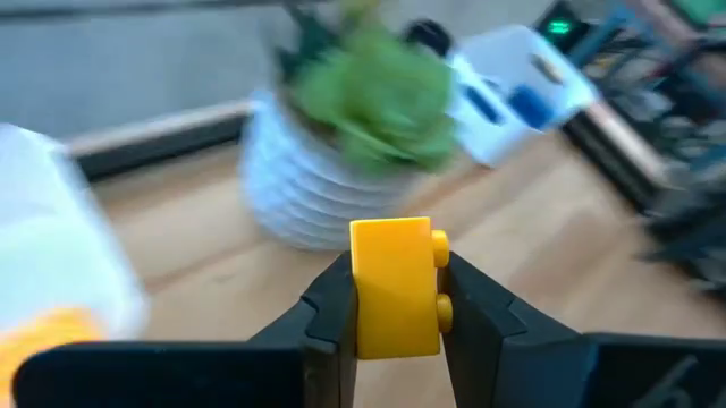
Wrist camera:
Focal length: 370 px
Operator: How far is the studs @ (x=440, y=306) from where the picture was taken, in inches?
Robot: 3.4in
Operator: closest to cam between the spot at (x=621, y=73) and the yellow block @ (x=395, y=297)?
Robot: the yellow block @ (x=395, y=297)
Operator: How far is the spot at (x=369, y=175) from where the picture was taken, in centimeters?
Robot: 20.8cm
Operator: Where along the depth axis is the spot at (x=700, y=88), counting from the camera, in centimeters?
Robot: 120.7cm
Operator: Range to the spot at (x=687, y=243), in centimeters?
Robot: 49.0cm
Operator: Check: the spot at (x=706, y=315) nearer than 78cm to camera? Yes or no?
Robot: yes
